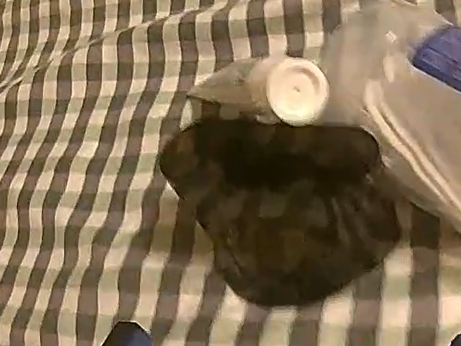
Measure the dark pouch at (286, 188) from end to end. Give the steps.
True size ≈ 6.5 cm
Opposite edges: (246, 114), (342, 291)
Size in pixels = √((342 − 246)² + (291 − 114)²) = 201 px
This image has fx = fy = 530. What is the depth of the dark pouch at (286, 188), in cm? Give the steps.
Depth = focal length × true size / size in pixels = 530 × 6.5 / 201 = 17.1 cm
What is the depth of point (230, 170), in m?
0.163
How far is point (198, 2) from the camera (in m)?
0.278
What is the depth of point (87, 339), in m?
0.188
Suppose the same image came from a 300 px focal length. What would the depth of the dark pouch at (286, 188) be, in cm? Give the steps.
Depth = focal length × true size / size in pixels = 300 × 6.5 / 201 = 9.7 cm
